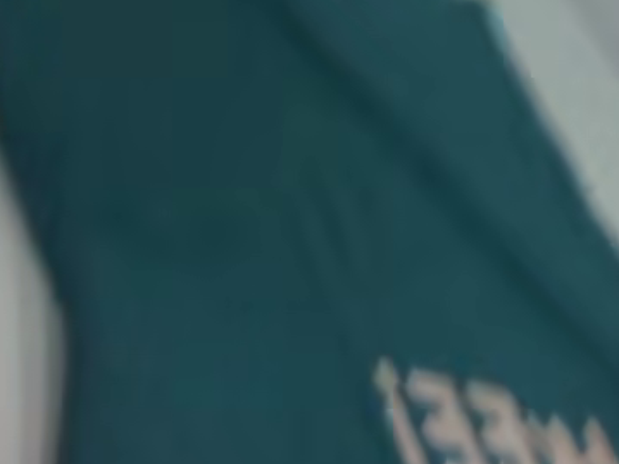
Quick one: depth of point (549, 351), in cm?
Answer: Point (549, 351) sits about 53.8 centimeters away.
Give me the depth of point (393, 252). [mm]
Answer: Estimated at 486 millimeters.
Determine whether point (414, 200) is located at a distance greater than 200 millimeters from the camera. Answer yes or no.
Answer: Yes
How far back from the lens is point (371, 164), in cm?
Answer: Approximately 52.8 centimeters.
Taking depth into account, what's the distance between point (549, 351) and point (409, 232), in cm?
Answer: 9.7 centimeters or so.
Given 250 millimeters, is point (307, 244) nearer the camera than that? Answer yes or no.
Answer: No
